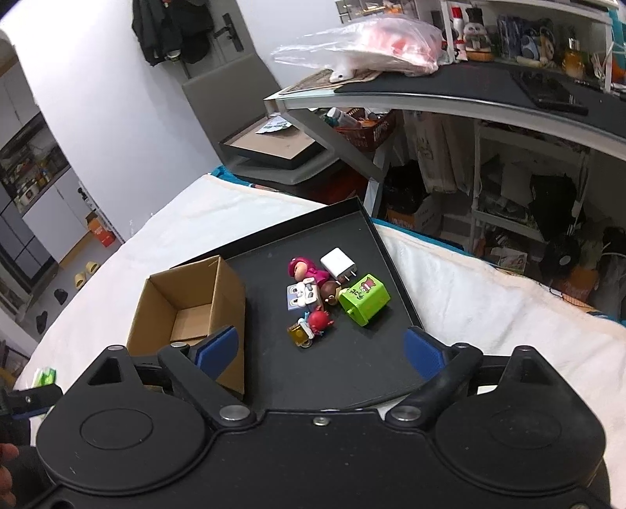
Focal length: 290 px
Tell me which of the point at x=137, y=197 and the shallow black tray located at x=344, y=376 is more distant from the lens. The point at x=137, y=197
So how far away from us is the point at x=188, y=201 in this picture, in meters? 0.814 meters
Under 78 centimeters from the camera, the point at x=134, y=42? No
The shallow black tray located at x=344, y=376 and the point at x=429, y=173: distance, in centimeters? 59.3 centimeters
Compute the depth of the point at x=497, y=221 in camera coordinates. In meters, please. 0.662 meters
